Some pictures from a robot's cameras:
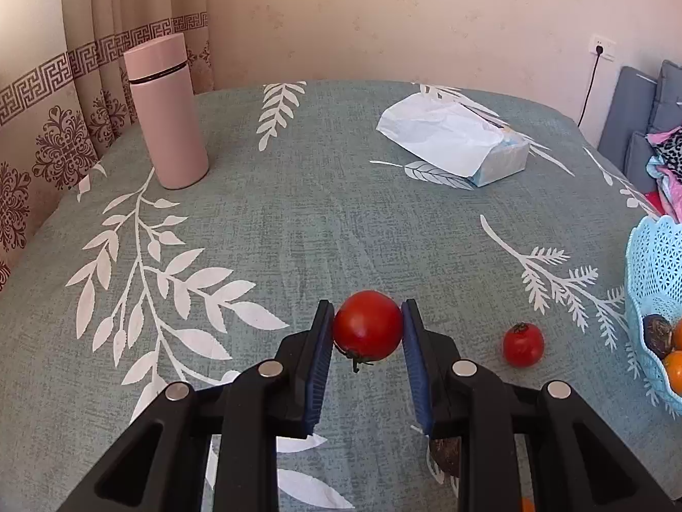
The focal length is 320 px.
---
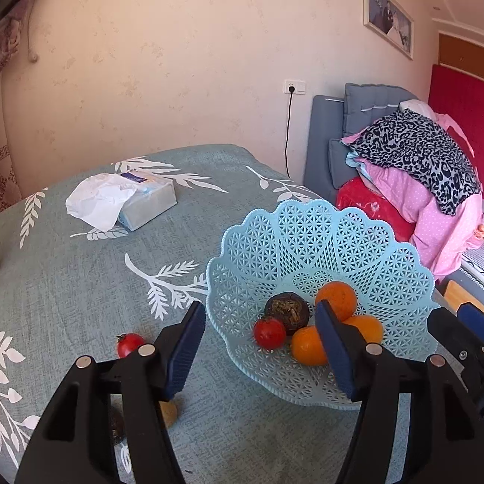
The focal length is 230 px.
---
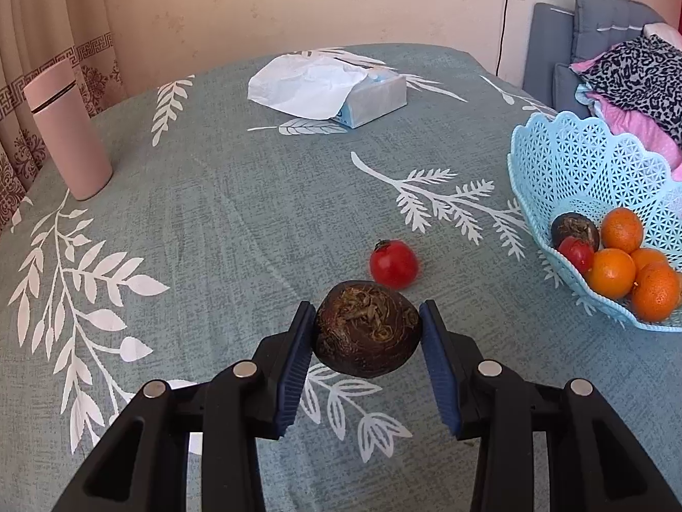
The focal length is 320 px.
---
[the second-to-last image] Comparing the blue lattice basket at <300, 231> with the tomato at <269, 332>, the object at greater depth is the blue lattice basket.
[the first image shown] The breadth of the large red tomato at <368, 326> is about 1.2 in.
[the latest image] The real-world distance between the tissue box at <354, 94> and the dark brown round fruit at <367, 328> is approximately 9.9 in.
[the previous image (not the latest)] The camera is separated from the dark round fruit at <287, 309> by 7.4 in.
